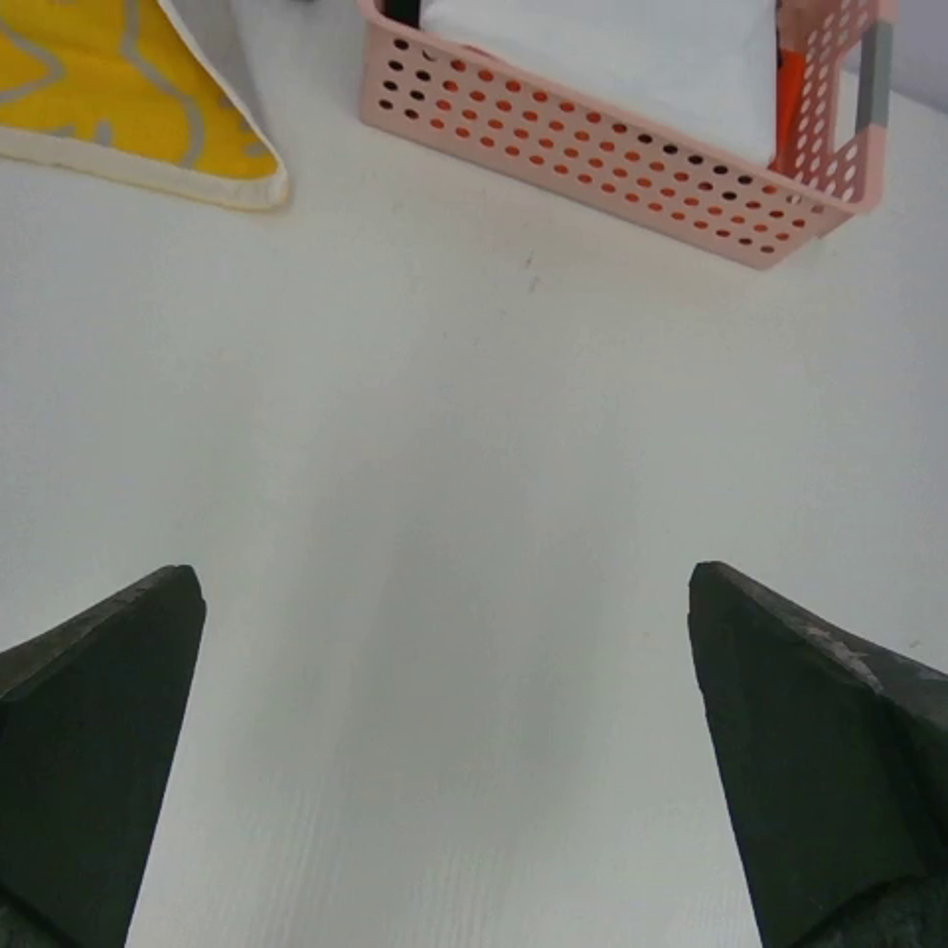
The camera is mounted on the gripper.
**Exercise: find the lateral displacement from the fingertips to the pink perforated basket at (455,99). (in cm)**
It's 0.5 cm right.

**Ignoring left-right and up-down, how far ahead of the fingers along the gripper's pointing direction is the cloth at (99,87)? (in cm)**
Approx. 34.8 cm.

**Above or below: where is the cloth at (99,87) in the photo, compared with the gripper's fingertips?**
In the photo, the cloth at (99,87) is above the gripper's fingertips.

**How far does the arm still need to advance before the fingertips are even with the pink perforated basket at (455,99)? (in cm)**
Something like 36.0 cm.

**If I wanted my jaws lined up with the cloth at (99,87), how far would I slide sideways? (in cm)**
It's 17.6 cm left.

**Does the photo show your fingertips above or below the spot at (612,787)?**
In the photo, the fingertips are above the spot at (612,787).

